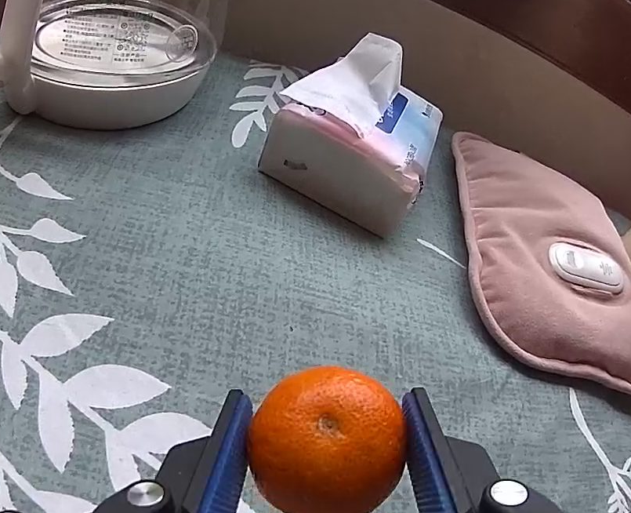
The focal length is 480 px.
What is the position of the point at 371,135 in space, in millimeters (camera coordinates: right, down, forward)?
(32, -70, 270)

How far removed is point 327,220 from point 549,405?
0.541 ft

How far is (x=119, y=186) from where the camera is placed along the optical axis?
0.24 metres

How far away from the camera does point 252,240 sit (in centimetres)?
24.1

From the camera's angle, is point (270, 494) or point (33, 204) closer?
point (270, 494)

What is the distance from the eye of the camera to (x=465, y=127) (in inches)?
19.76

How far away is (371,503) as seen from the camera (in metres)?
0.10

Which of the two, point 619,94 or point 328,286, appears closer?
point 328,286

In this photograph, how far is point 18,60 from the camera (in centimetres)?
22.1

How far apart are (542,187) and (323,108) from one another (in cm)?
18.7

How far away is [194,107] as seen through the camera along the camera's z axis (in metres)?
0.32

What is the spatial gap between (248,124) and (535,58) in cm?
32.9

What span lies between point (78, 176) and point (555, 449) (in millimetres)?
288

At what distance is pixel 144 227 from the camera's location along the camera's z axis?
0.22 m

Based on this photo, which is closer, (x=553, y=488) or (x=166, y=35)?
(x=553, y=488)

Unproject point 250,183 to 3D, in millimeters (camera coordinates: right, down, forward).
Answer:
(-38, -42, 277)

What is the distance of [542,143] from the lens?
0.51 meters
